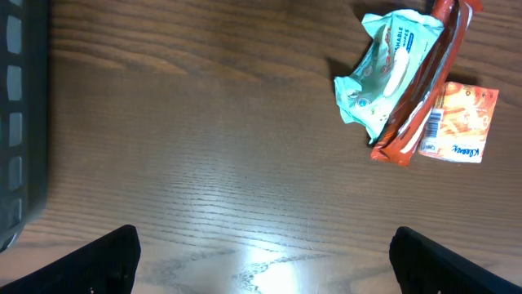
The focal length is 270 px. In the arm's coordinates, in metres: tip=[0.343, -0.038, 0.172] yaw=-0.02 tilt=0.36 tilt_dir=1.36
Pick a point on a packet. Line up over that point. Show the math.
Packet: at (459, 121)
Spot straight below the gripper: (249, 161)
Gap right in the picture ≈ 0.199 m
Gap up in the picture ≈ 0.044 m
Picture right, in the arm's axes = (cos(yaw), sin(yaw)) = (cos(-0.02), sin(-0.02)) = (1.000, -0.020)
Picture up, in the arm's axes = (-sin(yaw), cos(yaw)) = (0.020, 1.000)
Move = gap right × picture right + gap up × picture up = 0.199 × (1.000, -0.020) + 0.044 × (0.020, 1.000) = (0.200, 0.040) m
New position = tip + move = (0.343, -0.038) + (0.200, 0.040) = (0.543, 0.002) m
Distance to move = √(0.200² + 0.040²) = 0.204 m
Lined up before the move (within 0.02 m)? 0.204 ≥ 0.02, so no
